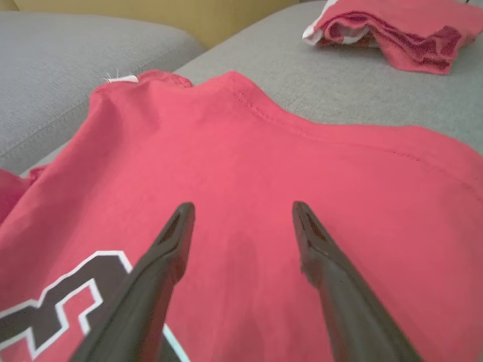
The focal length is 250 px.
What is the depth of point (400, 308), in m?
0.09
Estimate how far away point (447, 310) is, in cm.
9.1
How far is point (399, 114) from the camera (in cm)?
18.1
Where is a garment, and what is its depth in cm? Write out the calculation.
Position in the image: (418, 29)
Endpoints: (303, 36), (476, 36)
Size in the image = 476 - 303 = 173 px
Real size ≈ 14.9 cm
Distance from the camera = focal length * real size / size in the image = 250 * 14.9 / 173 = 21.5 cm
